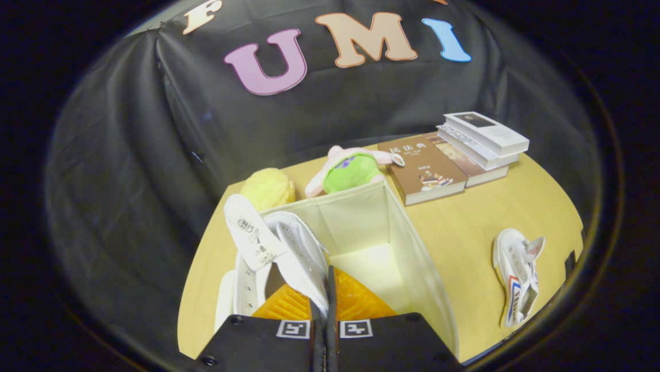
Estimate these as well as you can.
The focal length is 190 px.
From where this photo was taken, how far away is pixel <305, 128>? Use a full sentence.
The photo places pixel <305, 128> at a depth of 68.9 cm.
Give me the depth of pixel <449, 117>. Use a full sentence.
Pixel <449, 117> sits 50.0 cm from the camera.
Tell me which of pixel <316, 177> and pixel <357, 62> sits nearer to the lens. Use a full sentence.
Looking at pixel <316, 177> and pixel <357, 62>, what sits nearer the lens is pixel <316, 177>.
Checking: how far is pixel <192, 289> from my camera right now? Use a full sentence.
The distance between the lens and pixel <192, 289> is 30.9 cm.
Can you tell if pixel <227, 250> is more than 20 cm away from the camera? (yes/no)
yes
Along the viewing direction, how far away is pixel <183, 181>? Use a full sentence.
In this image, the depth of pixel <183, 181> is roughly 62.6 cm.
